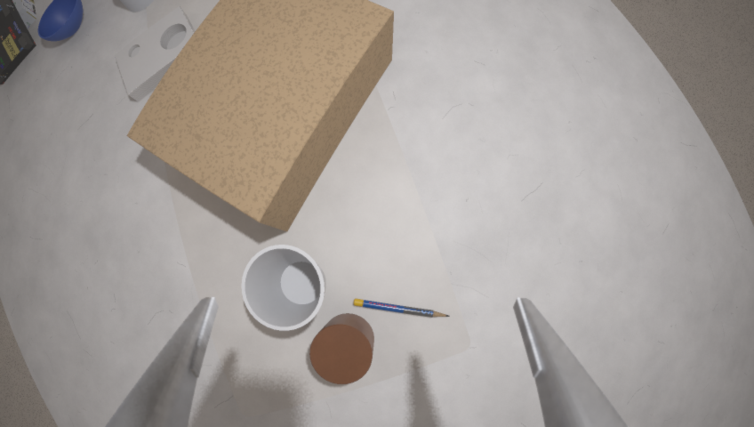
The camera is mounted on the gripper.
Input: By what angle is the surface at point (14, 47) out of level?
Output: 30 degrees
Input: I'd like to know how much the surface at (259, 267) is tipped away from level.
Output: 82 degrees
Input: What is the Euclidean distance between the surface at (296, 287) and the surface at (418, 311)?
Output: 12.1 cm
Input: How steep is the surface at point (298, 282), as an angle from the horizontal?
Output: 0 degrees
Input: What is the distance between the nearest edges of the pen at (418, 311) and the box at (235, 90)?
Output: 9.4 cm
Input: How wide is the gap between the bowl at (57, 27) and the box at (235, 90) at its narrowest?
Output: 28.8 cm
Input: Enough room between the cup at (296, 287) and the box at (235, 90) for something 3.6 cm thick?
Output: Nope
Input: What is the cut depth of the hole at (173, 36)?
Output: 1.8 cm
